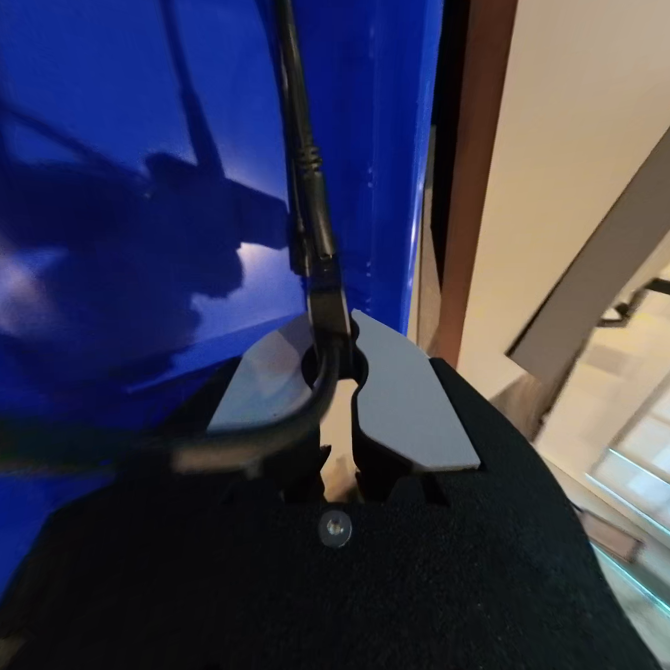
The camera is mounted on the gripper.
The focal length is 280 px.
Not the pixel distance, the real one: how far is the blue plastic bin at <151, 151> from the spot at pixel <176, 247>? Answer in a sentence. That's roughly 49 mm.
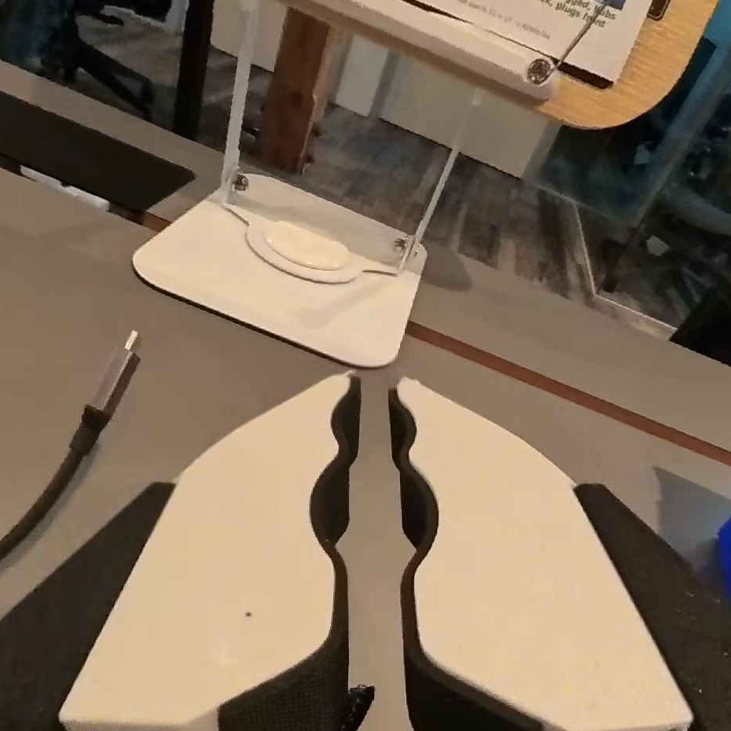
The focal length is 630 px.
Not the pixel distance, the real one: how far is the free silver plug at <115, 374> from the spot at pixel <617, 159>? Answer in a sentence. That's roughly 4141 mm.
